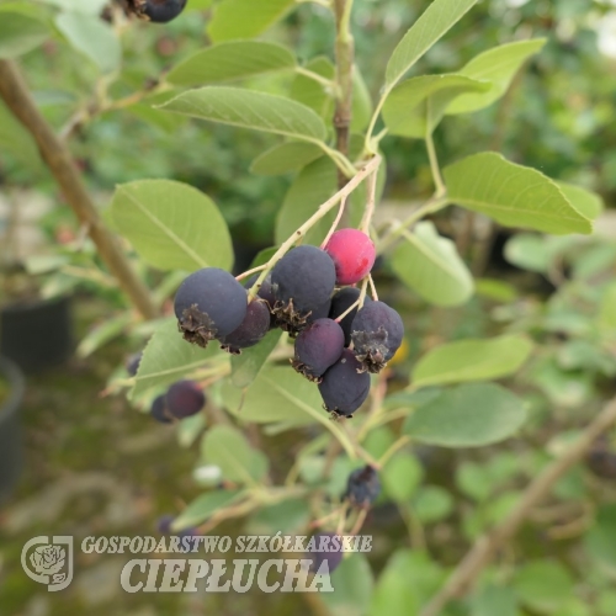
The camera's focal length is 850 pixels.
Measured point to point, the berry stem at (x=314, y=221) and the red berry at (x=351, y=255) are 0.009 m apart.
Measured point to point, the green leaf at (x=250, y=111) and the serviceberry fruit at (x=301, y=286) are 0.043 m apart.
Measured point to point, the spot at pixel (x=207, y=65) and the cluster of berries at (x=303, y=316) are 0.076 m apart.
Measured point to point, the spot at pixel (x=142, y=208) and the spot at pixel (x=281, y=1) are 0.060 m apart.
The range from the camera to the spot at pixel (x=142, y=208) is 0.183 m.
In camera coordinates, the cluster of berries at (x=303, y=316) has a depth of 0.144 m.
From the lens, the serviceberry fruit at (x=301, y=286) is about 0.140 m away.
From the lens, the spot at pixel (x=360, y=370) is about 0.149 m away.
